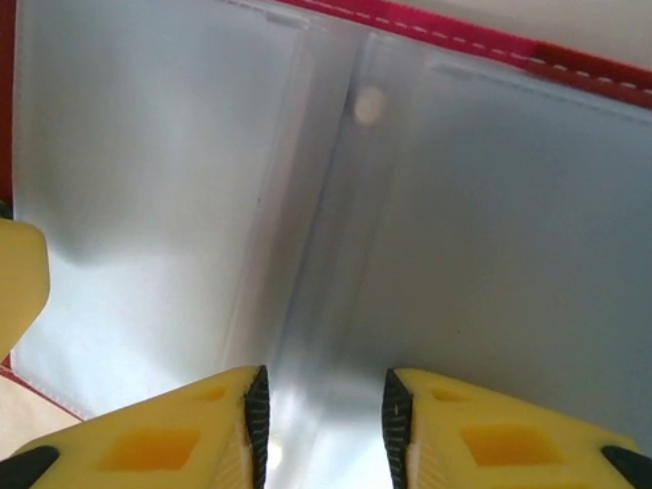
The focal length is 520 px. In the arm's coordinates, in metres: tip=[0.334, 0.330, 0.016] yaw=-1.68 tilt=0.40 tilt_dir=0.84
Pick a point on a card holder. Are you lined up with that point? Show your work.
Card holder: pixel (341, 216)
Where the gripper would land: (331, 392)
Offset right in the image ≈ 0.002 m
Offset up in the image ≈ 0.033 m
Image right, in the arm's axes = (cos(yaw), sin(yaw)) = (cos(-1.68), sin(-1.68)) = (-0.109, -0.994)
Image up, in the arm's axes = (-sin(yaw), cos(yaw)) = (0.994, -0.109)
Move = offset right · image right + offset up · image up = 0.002 · (-0.109, -0.994) + 0.033 · (0.994, -0.109) = (0.033, -0.006) m
New position = tip + move = (0.334, 0.330) + (0.033, -0.006) = (0.367, 0.324) m
Length of the move = √(0.033² + (-0.006)²) = 0.034 m
Lined up (within 0.02 m)? 0.034 ≥ 0.02, so no
